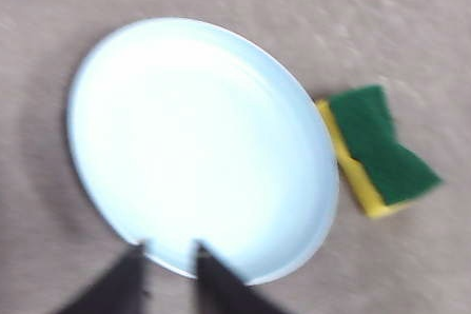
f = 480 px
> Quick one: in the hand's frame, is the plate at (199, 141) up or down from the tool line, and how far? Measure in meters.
0.040 m down.
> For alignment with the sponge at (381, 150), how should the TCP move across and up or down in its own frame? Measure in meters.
0.167 m right, 0.056 m down.
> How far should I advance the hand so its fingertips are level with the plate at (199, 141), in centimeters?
22.8 cm.
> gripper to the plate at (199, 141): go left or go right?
Right.
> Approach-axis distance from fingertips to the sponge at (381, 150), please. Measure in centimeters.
25.5 cm.
